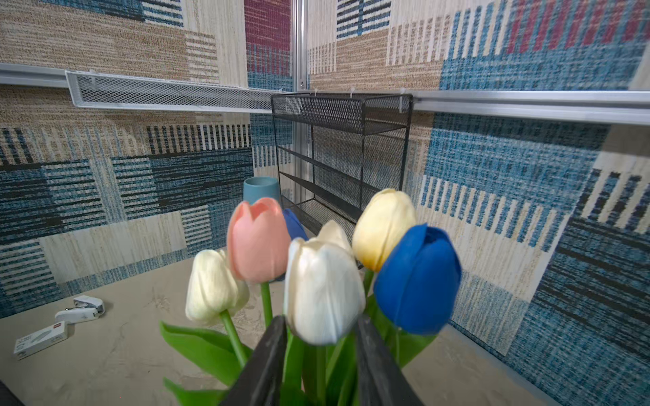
<question>A curtain drawn across the picture starting from the left side would cover which first, the white tulip at (217, 293) or the cream tulip at (387, 219)?</question>
<answer>The white tulip.</answer>
<question>Counting objects from the left edge of the photo, would the white tulip at (217, 293) be counted before the cream tulip at (387, 219)?</question>
<answer>Yes.</answer>
